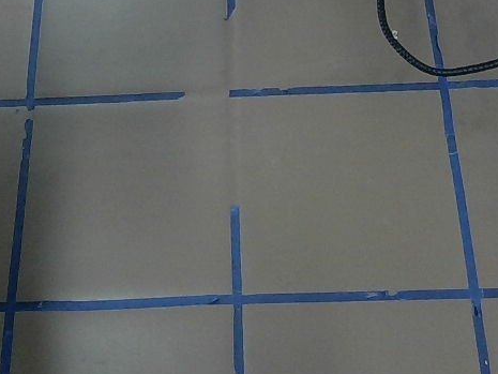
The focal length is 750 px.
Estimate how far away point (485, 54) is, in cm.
90.0
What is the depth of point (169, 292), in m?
0.79
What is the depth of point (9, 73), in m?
0.91
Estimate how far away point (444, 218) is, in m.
0.81
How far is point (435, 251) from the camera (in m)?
0.80
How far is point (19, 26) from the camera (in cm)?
94.0
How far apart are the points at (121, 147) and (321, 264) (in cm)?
26.1
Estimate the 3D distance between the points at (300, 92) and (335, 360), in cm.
29.9
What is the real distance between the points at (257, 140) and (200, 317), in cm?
20.7
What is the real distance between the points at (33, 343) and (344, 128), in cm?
41.1
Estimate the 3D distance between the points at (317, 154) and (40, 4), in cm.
39.8
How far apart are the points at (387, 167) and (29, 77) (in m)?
0.44
